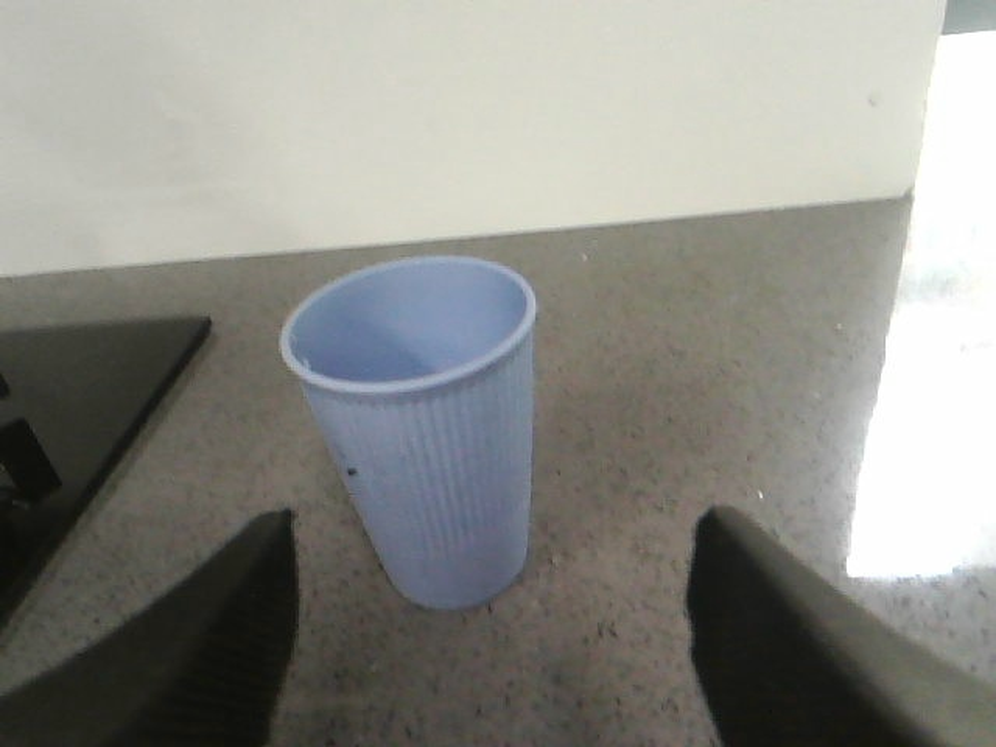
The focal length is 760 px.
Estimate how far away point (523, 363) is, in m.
0.240
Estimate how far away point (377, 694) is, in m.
0.253
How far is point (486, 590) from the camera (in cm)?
27.7
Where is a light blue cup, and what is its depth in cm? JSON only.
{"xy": [410, 354], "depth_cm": 29.5}
